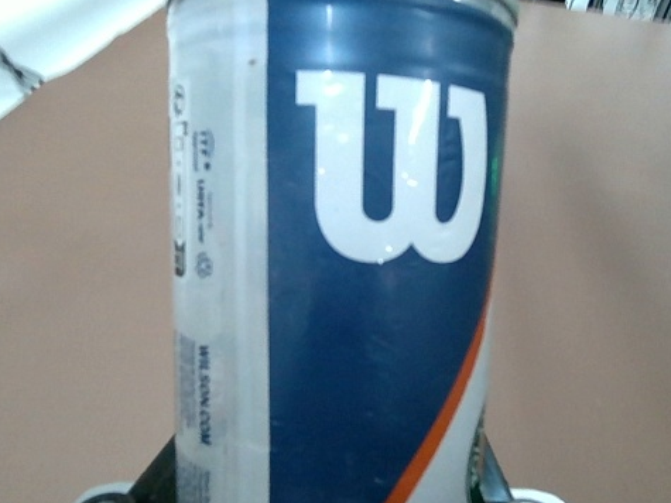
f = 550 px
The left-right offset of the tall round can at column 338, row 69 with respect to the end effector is 6 mm to the right.
